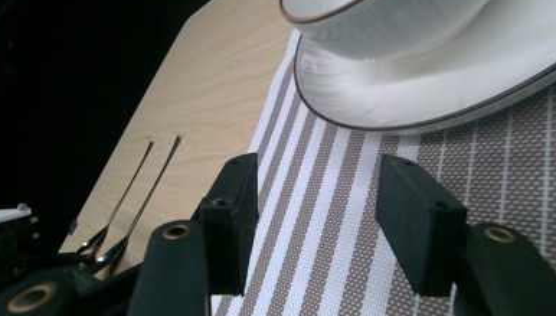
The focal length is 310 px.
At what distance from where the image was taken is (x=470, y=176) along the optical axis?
129 mm

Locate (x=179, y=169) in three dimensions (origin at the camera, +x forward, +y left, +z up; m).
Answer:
(0.358, 0.111, -0.013)

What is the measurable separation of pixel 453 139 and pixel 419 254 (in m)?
0.09

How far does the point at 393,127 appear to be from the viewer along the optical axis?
12.8 cm

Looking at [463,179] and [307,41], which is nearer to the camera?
[463,179]

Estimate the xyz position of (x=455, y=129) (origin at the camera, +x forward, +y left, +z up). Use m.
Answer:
(0.143, -0.083, 0.014)

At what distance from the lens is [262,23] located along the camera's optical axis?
383 millimetres

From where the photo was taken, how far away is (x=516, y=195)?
11.4 centimetres

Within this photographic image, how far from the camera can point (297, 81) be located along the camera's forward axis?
19.8cm

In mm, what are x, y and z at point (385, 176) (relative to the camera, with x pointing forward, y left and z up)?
(95, -33, -6)

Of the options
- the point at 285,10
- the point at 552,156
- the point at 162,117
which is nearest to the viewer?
the point at 552,156

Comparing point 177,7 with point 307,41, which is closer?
point 307,41

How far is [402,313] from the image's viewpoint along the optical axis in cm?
12.6

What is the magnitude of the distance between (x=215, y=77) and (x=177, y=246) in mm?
378

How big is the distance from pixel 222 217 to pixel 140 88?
1.32 meters

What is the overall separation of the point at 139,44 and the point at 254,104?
1135 millimetres

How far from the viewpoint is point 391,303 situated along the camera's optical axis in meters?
0.13

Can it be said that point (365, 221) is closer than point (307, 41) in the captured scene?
Yes

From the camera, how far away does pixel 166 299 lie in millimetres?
51

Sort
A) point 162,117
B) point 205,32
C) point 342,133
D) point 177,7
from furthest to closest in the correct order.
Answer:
1. point 177,7
2. point 205,32
3. point 162,117
4. point 342,133

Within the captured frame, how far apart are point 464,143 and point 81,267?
13.15 inches

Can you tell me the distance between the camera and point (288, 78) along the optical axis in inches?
10.79

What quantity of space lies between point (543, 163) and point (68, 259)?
1.218 ft
